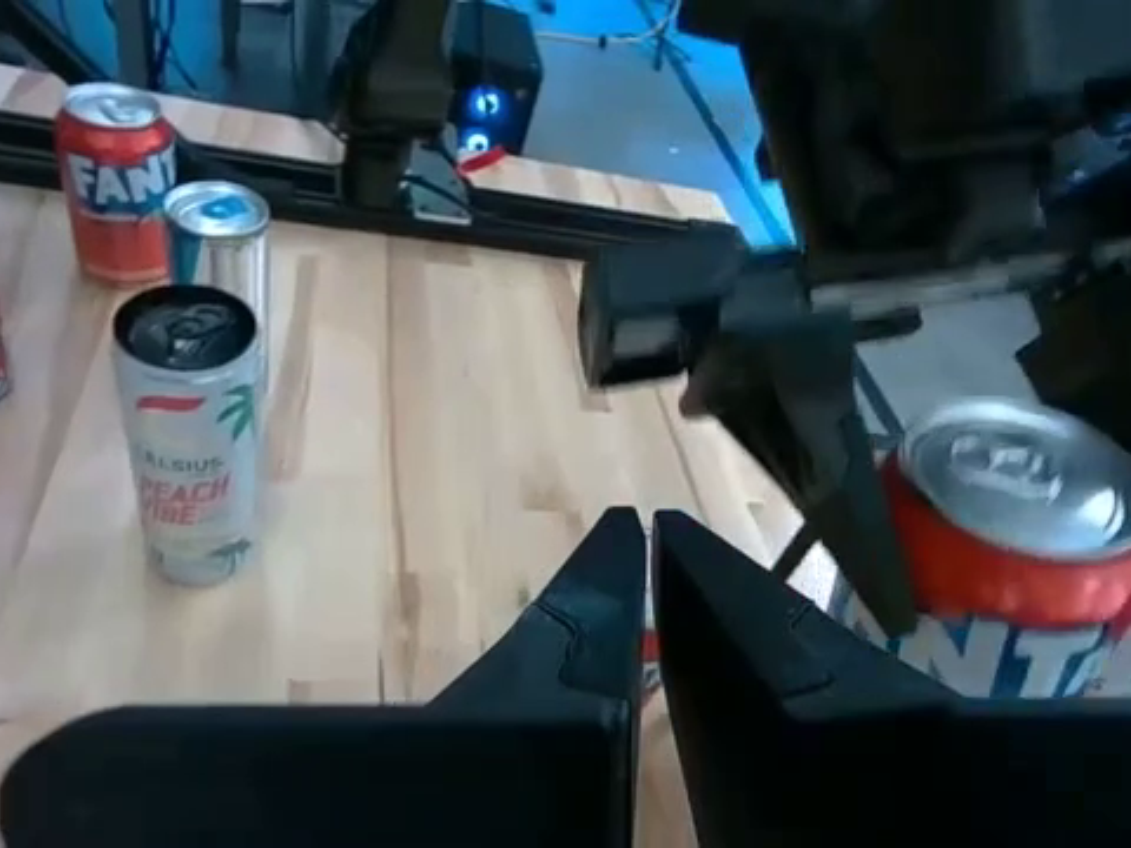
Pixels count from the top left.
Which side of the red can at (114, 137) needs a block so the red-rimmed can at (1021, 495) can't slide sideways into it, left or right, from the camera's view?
right

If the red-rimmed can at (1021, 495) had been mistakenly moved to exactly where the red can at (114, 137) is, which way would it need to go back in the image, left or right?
right

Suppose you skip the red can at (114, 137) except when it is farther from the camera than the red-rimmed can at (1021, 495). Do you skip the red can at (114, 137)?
no

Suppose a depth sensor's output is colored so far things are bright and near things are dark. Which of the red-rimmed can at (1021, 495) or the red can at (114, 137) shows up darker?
the red-rimmed can

